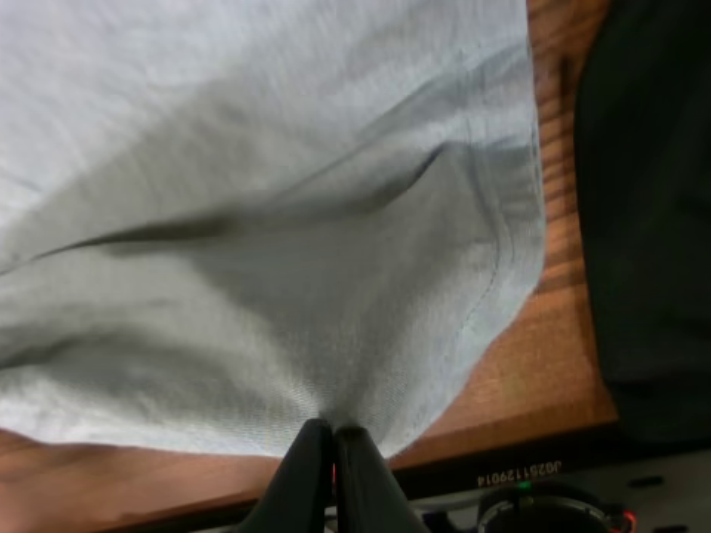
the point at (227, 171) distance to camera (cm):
21.5
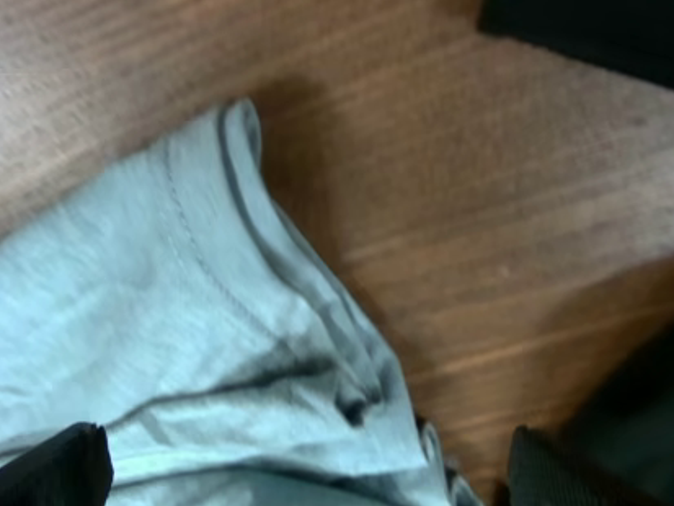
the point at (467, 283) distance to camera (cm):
15.5
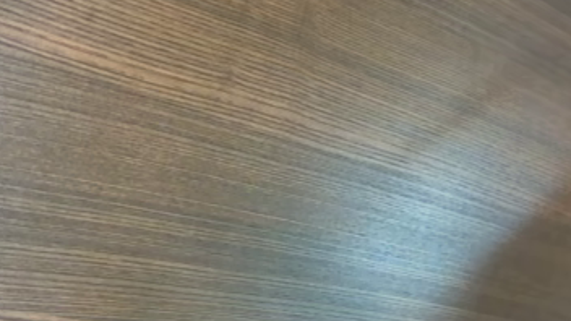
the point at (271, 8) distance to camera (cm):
29.5
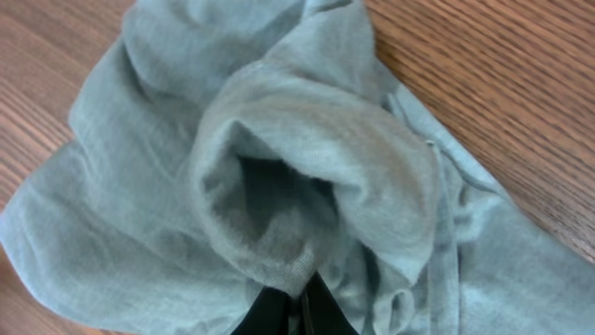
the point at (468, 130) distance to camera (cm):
12.6
